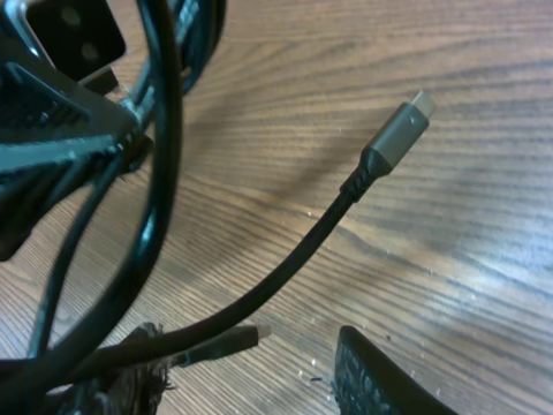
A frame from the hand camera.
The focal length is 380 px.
Q: what is distance of pixel (414, 323) to the camera
Tell me briefly.
A: Around 19.2 centimeters.
Q: Say the depth of pixel (6, 172). Answer in a sentence.
A: I'd say 12.2 centimeters.
Q: From this vantage point, how far off is pixel (66, 133)? Tell me briefly.
A: 11.7 centimeters.
Q: Tell me whether pixel (319, 130) is closer to the camera than pixel (116, 375). Yes or no?
A: No
Q: depth of pixel (248, 137)
Tell me briefly.
A: 28.4 centimeters from the camera.
Q: Quick check: how far is pixel (116, 375) from pixel (248, 137)? Tell me briefly.
A: roughly 23.5 centimeters
